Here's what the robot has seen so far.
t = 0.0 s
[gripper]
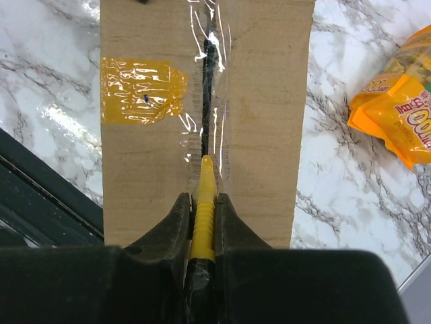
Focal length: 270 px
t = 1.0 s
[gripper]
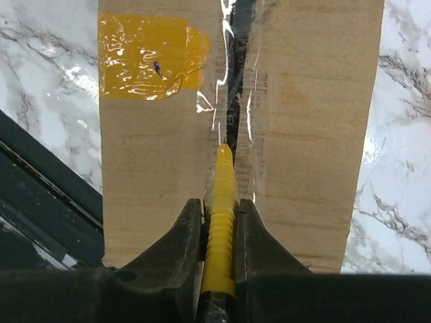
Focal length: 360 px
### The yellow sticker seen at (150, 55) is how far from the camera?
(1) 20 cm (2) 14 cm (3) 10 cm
1

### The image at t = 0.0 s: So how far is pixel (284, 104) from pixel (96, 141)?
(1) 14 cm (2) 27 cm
2

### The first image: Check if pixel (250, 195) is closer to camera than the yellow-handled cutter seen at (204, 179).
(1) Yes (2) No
2

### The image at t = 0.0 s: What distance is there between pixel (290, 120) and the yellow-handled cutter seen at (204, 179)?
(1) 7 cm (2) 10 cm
2

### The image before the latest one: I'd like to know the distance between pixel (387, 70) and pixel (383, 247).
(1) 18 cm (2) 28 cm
2

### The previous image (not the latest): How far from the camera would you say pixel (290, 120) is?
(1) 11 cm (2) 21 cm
2

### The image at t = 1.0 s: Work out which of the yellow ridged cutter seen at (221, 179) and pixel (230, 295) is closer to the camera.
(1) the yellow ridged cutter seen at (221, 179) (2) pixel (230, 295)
2

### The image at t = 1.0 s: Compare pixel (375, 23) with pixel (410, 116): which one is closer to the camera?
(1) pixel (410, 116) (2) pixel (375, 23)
2

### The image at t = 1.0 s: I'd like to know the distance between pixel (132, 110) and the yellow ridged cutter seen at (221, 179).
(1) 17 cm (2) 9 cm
2

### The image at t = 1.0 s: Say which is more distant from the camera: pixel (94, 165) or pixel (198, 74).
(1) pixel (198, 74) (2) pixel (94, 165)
2

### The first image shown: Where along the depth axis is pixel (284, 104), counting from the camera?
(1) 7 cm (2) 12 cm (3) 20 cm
3

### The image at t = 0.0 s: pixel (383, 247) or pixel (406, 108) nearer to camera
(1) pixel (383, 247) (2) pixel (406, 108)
2

